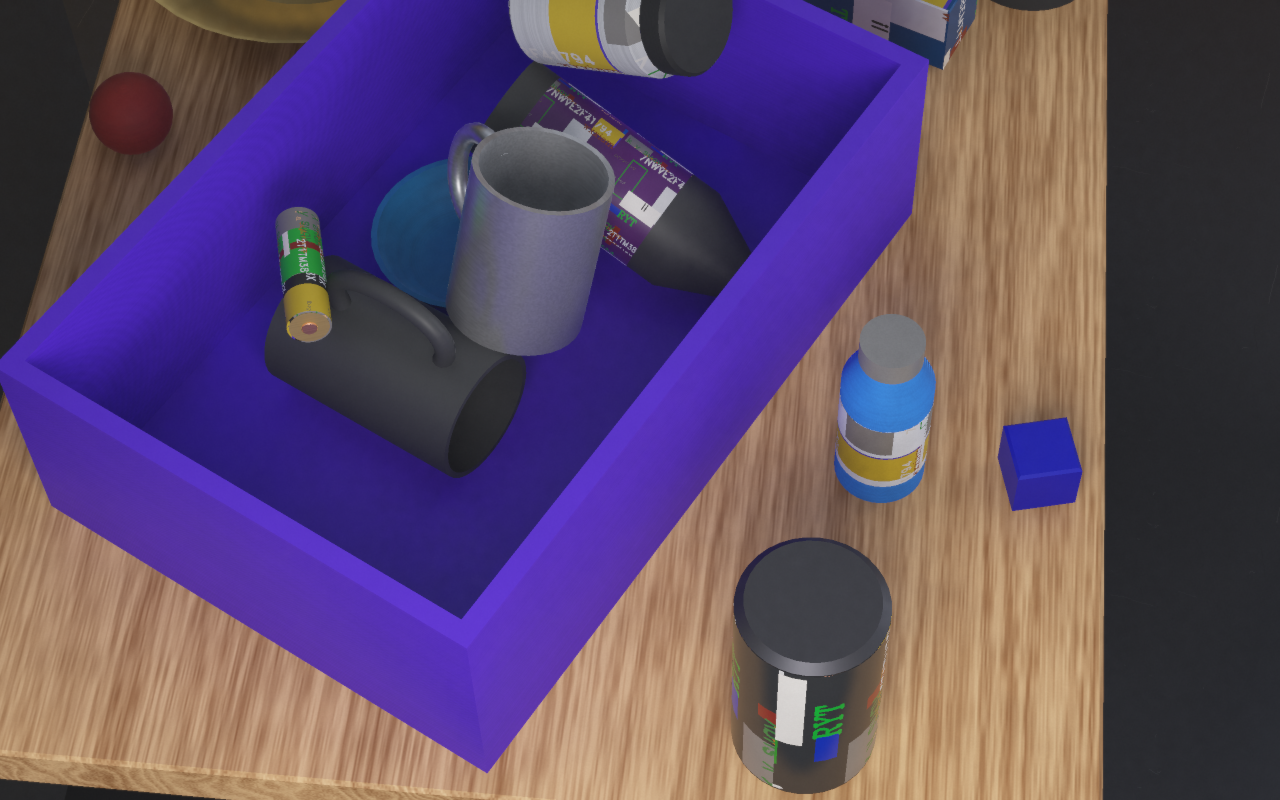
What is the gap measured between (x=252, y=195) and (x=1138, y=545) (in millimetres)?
1054

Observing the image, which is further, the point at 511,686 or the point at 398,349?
the point at 398,349

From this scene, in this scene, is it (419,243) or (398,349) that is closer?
(398,349)

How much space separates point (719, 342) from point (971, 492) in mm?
163

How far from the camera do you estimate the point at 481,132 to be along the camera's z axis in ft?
3.902

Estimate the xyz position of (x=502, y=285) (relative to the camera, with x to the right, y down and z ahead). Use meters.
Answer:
(-0.064, -0.053, 1.162)

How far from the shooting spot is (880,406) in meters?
1.148

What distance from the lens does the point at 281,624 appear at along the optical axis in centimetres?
115.1

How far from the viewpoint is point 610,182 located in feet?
3.810

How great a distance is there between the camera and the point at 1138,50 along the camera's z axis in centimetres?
236.3

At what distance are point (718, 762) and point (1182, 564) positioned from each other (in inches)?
39.58

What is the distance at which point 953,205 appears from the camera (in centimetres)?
131.1

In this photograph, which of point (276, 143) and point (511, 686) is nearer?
point (511, 686)

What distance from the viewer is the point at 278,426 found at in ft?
4.066

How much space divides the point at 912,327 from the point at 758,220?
0.609 ft

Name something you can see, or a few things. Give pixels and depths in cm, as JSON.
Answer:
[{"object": "battery", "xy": [303, 275], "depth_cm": 116.9}]

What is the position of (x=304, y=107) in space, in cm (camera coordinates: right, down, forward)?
(-16.4, -14.3, 123.1)

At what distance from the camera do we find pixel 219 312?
1253mm
